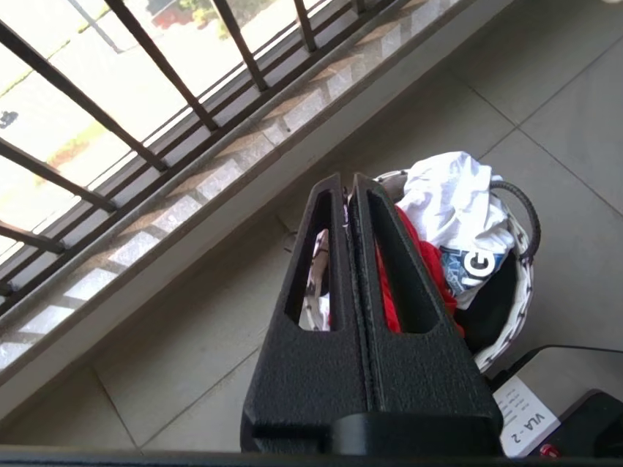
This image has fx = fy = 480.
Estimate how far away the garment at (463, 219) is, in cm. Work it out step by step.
Real span ~ 22.6 cm
Opposite edges: (427, 159), (495, 271)
Apparent span = sqrt((495 - 427)**2 + (271 - 159)**2) = 131 px
Depth = focal length * real span / apparent span = 480 * 22.6 / 131 = 82.8 cm
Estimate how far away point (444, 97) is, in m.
1.273
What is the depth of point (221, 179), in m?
1.026
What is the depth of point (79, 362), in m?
1.261
